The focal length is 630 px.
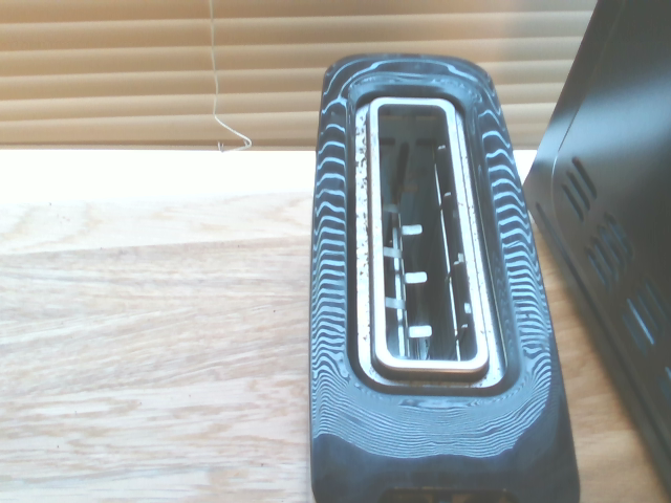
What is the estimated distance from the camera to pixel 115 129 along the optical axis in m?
0.473

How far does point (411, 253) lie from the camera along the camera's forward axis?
0.308 meters

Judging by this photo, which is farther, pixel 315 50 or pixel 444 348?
pixel 315 50

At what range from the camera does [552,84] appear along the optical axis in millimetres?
476

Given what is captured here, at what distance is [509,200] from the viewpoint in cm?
25.4

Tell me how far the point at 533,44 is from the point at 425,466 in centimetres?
34.8

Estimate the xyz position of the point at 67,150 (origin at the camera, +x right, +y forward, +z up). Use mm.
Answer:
(-194, 461, 69)

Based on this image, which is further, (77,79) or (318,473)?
(77,79)

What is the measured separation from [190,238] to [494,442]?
0.273 m

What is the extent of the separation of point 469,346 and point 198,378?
0.190 metres

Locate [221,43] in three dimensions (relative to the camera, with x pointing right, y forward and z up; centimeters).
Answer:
(-7.7, 42.9, 13.7)

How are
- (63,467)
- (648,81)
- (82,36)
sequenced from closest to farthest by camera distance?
(648,81) < (63,467) < (82,36)

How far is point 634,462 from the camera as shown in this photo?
34.9 cm

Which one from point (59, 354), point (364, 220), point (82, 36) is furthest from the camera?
point (82, 36)

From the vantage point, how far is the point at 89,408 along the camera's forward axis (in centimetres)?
35.1

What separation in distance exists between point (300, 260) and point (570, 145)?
17.7cm

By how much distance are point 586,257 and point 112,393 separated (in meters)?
0.278

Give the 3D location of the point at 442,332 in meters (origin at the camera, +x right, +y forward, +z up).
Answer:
(0.043, 0.259, -0.035)

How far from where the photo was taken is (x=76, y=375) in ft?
1.184

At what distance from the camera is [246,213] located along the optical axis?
434 millimetres

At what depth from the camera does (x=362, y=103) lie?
0.284 metres

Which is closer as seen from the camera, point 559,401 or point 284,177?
point 559,401

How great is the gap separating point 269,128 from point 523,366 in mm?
321
